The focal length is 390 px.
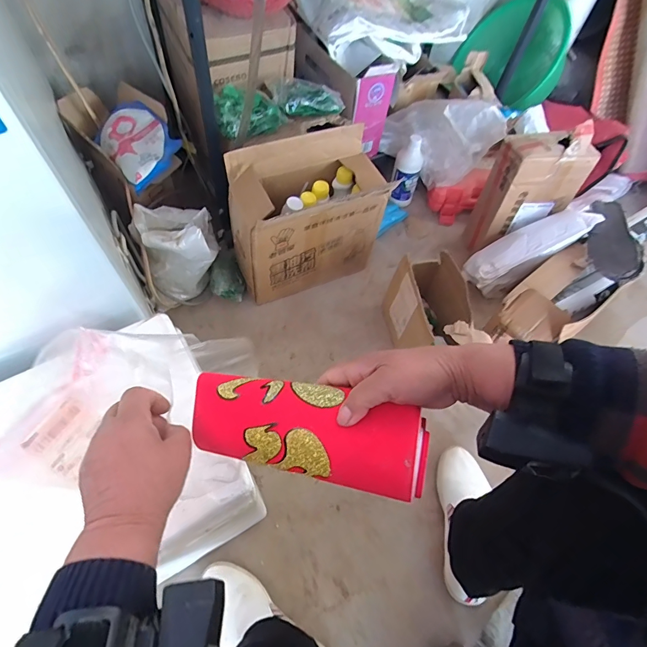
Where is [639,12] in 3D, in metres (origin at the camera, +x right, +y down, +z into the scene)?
(0.855, -0.842, 1.064)

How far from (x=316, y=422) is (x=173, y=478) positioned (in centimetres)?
11.5

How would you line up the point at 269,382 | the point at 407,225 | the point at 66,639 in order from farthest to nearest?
the point at 407,225
the point at 269,382
the point at 66,639

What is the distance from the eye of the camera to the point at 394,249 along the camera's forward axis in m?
0.92

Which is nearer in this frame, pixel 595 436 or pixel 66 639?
pixel 66 639

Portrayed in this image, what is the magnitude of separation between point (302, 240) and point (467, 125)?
505mm

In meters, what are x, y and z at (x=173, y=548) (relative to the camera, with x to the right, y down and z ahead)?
(-0.162, 0.244, 0.426)

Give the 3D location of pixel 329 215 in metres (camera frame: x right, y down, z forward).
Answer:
(0.010, -0.185, 0.675)

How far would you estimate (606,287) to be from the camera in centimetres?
73.1

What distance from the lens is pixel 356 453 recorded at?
1.021 ft

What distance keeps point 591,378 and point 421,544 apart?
1.552ft

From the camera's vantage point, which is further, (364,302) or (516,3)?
(516,3)

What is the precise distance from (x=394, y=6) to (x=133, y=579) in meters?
1.22

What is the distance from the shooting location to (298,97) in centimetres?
74.6

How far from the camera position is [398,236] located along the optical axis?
948 millimetres

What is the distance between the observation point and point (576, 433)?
10.81 inches

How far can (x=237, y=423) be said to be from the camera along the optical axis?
13.38 inches

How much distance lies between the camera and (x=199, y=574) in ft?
1.88

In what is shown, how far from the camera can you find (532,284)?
830 mm

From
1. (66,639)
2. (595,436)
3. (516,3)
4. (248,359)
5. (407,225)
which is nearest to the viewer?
(66,639)

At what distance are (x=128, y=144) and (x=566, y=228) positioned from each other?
855mm

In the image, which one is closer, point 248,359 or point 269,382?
point 269,382

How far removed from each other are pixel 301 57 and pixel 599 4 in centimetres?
88.6
